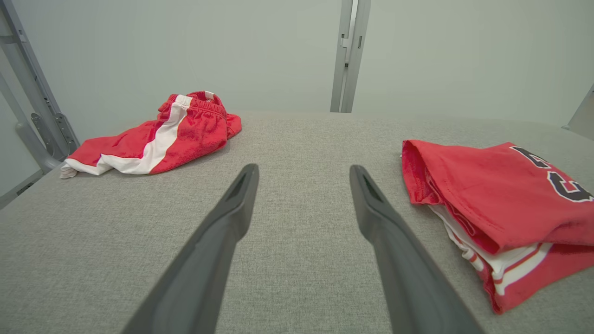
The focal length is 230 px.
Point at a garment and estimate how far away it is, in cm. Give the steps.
Location: (188, 133)
Edges: (61, 177), (225, 110)
Size in the image = √((225 − 61)² + (177 − 110)²) = 177 px
Physical size ≈ 23.6 cm
Distance = focal length × physical size ÷ size in the image = 230 × 23.6 ÷ 177 = 30.7 cm
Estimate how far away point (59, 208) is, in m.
0.244
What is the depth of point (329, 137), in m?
0.382
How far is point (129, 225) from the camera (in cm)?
22.6
